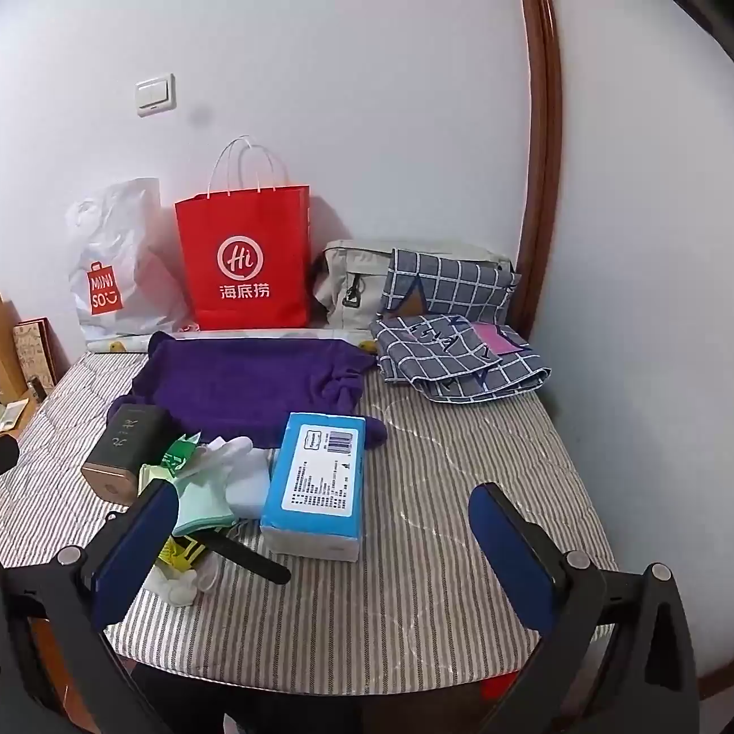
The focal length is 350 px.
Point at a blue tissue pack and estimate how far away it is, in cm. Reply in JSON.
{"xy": [318, 479], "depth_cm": 33.0}
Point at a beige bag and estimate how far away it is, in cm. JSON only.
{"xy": [357, 283], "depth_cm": 61.5}
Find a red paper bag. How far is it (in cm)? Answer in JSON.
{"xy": [249, 260], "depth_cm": 58.7}
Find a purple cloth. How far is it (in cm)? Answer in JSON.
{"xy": [249, 384], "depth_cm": 54.2}
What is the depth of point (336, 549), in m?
0.299
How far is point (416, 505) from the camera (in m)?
0.370
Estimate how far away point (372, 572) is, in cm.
30.9
